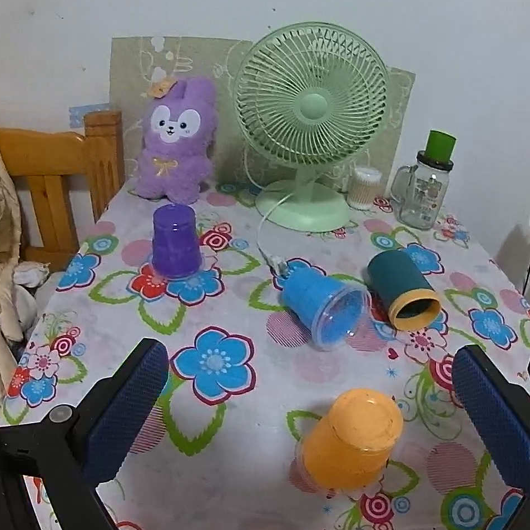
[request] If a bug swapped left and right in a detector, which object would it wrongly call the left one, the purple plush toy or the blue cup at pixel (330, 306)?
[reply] The blue cup.
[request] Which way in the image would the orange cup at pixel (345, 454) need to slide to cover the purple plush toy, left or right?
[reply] Left.
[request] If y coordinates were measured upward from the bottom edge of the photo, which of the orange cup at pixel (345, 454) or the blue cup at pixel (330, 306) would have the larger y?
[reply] The blue cup.
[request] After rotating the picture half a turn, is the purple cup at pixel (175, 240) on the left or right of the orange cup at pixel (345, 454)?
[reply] Right.
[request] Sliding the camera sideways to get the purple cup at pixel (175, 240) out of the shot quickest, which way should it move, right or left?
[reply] Right.
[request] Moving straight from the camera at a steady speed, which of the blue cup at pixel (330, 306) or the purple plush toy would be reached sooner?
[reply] The blue cup.
